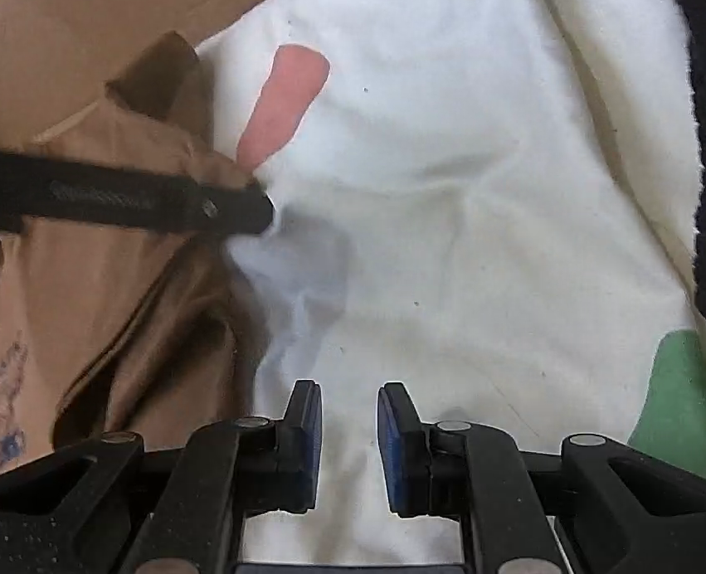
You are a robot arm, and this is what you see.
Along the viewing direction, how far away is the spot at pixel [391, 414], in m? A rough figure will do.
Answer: About 0.11 m
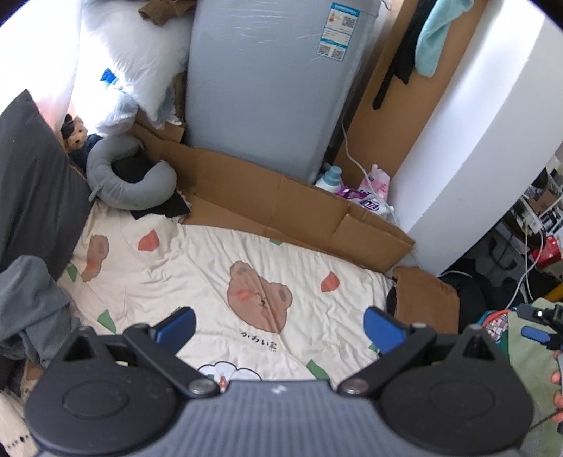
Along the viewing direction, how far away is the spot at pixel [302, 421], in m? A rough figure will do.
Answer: About 0.05 m
